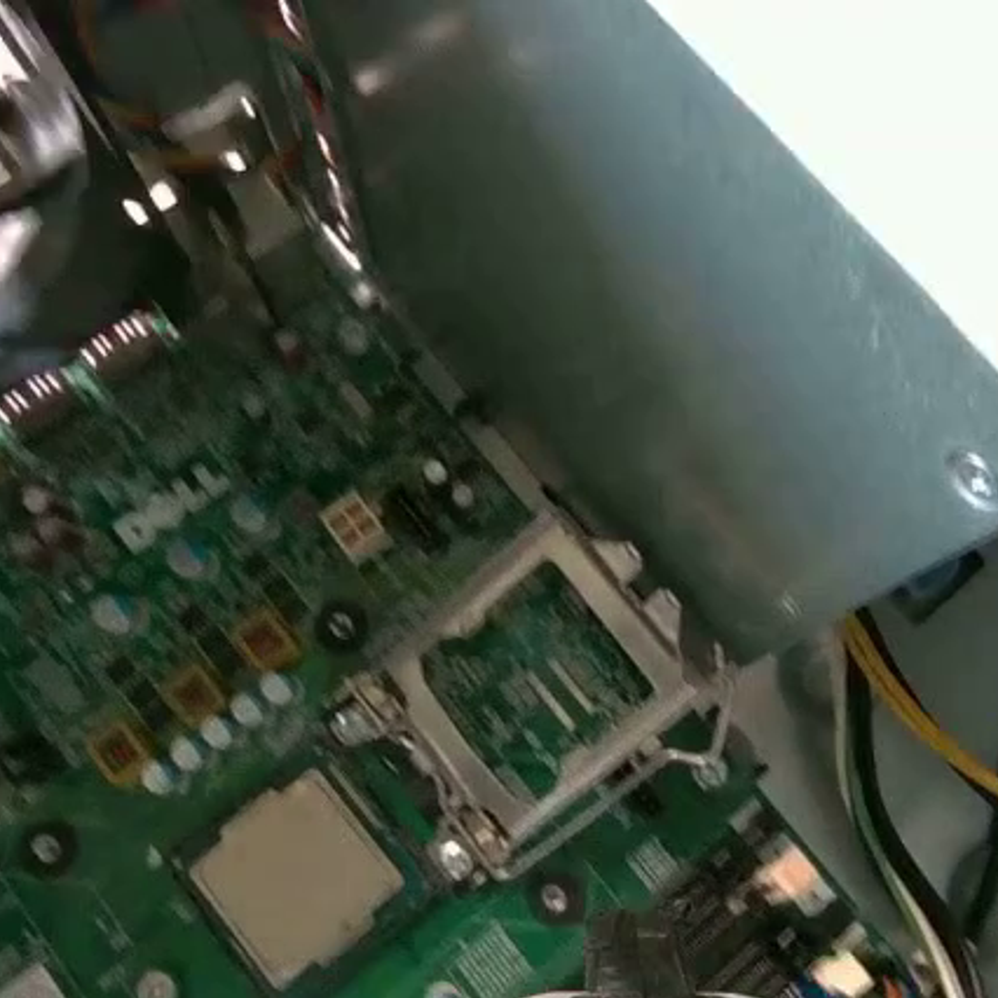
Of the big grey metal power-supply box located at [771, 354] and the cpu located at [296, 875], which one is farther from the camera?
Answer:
I think the cpu.
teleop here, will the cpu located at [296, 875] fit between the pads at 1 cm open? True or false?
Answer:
False.
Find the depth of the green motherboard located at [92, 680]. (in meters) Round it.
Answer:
Estimated at 0.20 m.
